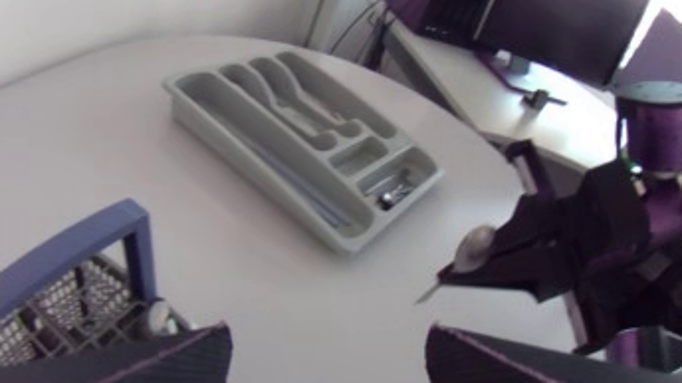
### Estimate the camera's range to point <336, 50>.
144.9 centimetres

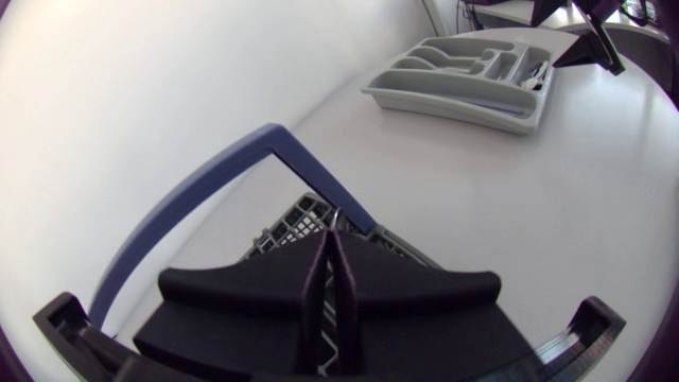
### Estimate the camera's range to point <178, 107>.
49.2 centimetres

